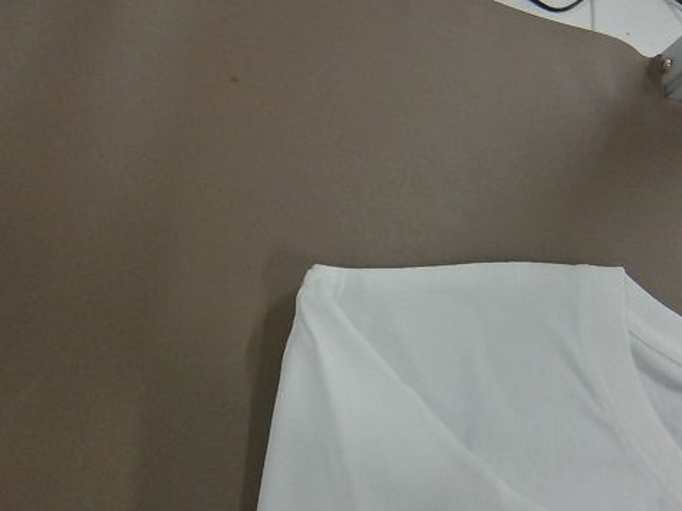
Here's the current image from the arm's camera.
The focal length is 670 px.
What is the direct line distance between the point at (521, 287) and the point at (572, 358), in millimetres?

Straight line: 39 millimetres.

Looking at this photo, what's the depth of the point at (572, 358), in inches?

About 12.7 inches.

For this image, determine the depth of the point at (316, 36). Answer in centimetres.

Looks like 34.5 centimetres.

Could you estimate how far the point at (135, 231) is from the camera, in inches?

I'd estimate 10.7 inches.

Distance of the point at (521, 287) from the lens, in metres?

I'd say 0.327 metres.

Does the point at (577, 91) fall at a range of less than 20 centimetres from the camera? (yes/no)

No

